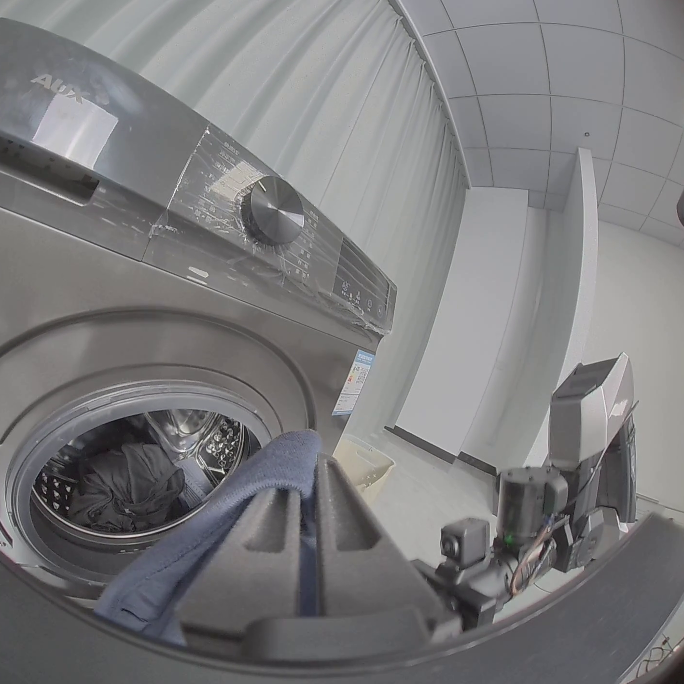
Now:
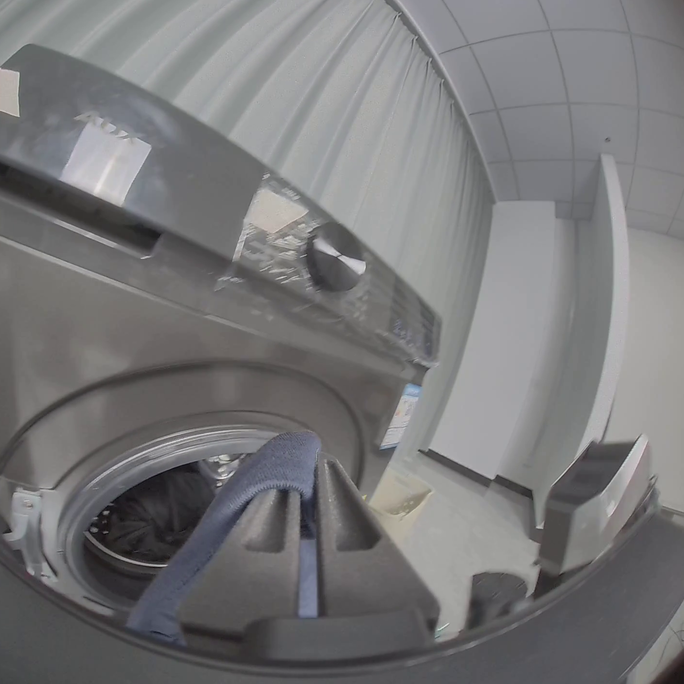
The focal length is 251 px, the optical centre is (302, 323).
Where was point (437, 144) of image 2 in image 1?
[413, 126]
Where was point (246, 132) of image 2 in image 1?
[213, 103]
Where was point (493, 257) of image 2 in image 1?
[463, 241]
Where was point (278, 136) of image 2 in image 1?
[247, 107]
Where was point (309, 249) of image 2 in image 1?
[246, 201]
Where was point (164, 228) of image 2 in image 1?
[101, 177]
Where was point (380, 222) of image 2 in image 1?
[348, 199]
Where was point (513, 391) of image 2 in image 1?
[477, 371]
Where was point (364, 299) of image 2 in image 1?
[306, 256]
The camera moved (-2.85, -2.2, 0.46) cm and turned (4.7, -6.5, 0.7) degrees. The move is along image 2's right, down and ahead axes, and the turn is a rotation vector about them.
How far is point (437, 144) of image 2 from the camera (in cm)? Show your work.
Same point in image 1: (413, 126)
Lens distortion: too large to triangulate
Estimated depth: about 132.1 cm
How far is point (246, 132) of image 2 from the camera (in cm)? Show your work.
Same point in image 1: (213, 103)
Lens distortion: too large to triangulate
Estimated depth: about 63.2 cm
